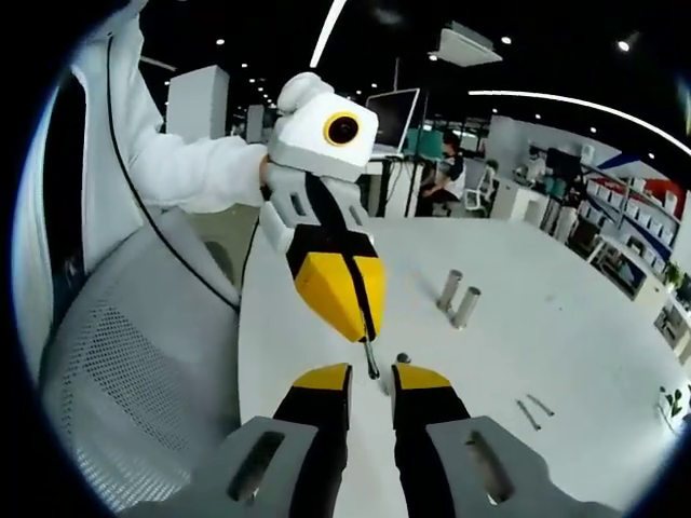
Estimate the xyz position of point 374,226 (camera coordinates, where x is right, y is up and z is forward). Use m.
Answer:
(0.039, 0.100, 0.590)

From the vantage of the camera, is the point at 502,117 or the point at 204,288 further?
the point at 502,117

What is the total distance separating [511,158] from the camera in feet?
12.725

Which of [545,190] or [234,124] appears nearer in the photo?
[545,190]

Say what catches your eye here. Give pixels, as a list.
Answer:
- mesh chair (120,357)
- thin cotter pin (369,359)

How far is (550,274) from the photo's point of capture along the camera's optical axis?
0.475 metres

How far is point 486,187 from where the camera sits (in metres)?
3.027

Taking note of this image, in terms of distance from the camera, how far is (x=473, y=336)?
0.950 feet

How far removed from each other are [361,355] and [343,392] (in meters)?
0.183

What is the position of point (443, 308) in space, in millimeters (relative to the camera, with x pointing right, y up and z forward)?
(130, -67, 335)

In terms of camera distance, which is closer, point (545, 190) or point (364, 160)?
point (364, 160)

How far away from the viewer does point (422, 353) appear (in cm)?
26.3

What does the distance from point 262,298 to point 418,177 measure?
2171 millimetres

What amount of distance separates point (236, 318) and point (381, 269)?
256 mm

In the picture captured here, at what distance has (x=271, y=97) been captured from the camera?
12.191 feet

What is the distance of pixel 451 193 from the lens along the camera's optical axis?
88.76 inches

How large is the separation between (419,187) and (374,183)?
1.640 ft

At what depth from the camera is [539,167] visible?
2.953 m
